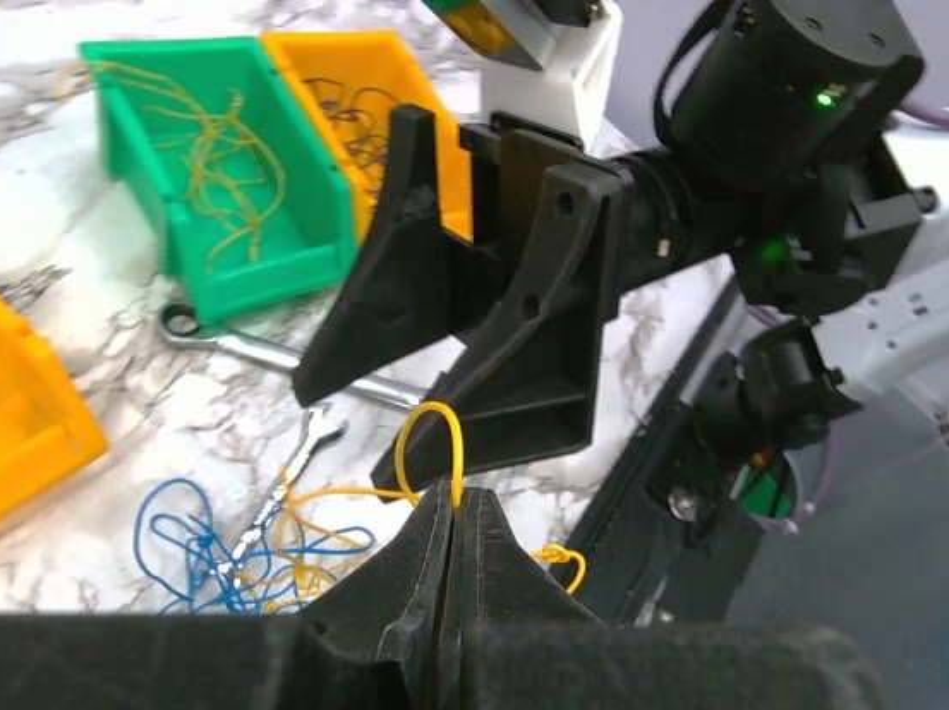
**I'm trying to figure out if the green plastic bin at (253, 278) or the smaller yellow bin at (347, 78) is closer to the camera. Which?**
green plastic bin

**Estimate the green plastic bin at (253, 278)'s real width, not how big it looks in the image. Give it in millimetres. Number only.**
128

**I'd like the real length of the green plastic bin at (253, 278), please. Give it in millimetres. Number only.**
186

